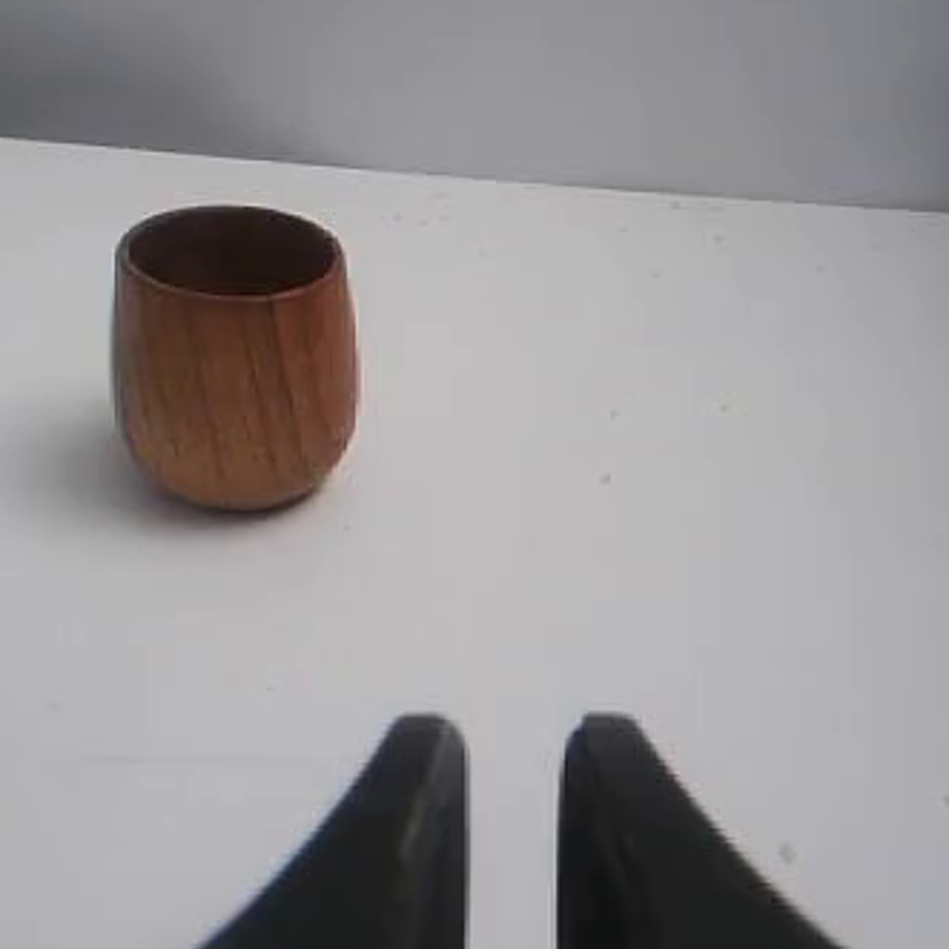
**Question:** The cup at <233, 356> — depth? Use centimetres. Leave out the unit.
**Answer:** 40.2

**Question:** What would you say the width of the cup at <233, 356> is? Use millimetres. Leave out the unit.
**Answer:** 73

